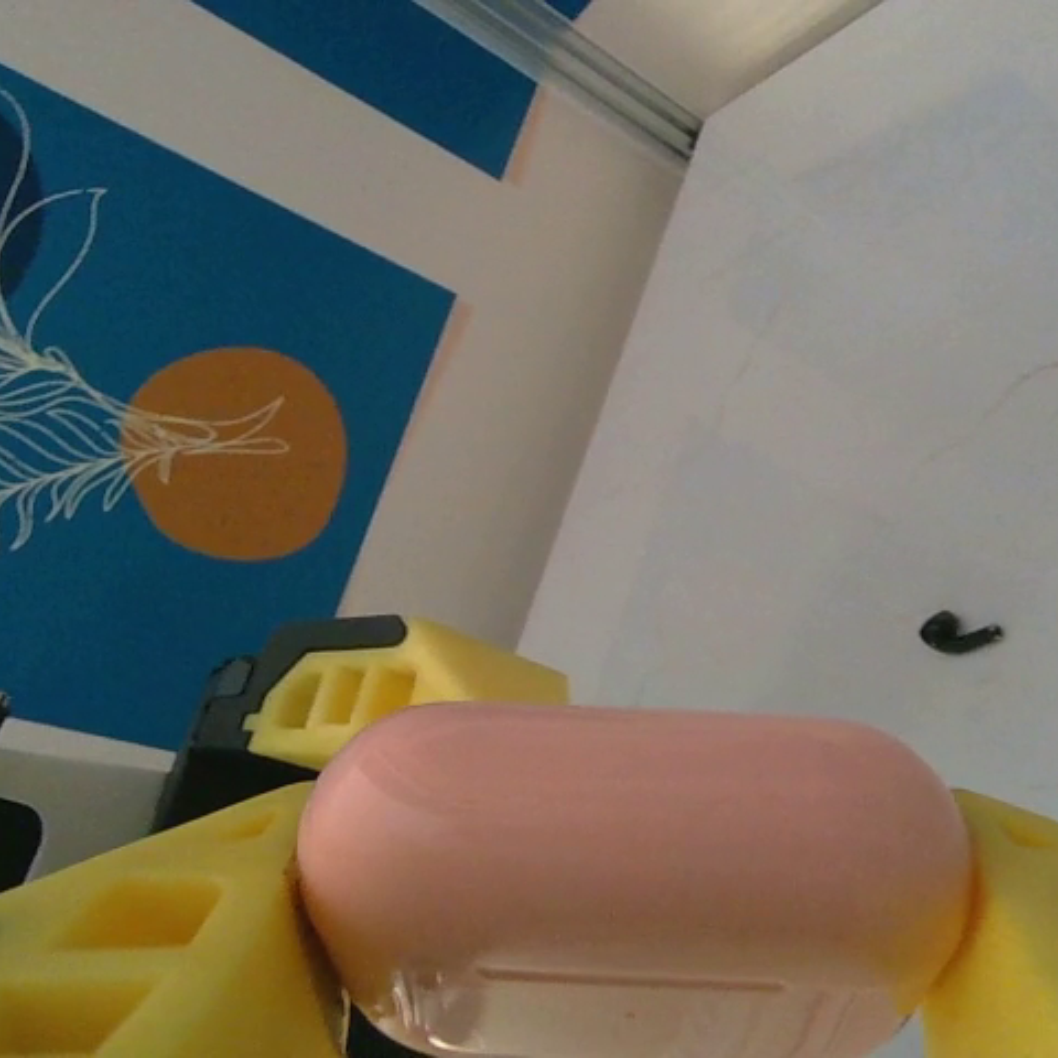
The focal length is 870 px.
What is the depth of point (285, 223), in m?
0.66
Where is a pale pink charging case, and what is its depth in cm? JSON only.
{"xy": [633, 860], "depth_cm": 6.5}
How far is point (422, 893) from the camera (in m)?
0.07
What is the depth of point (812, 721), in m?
0.07
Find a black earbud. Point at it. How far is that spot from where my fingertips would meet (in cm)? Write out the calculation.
Where the fingertips would meet: at (640, 839), depth ≈ 9.4 cm
Black earbud: at (957, 635), depth ≈ 33.8 cm
Ahead = object depth − fingertip depth = 33.8 − 9.4 = 24.4 cm
Right of the fingertips ≈ 12.9 cm
Down from the fingertips ≈ 0.9 cm
Straight-line distance = √(ahead² + right² + down²) = √(24.4² + 12.9² + 0.9²) = 27.6 cm
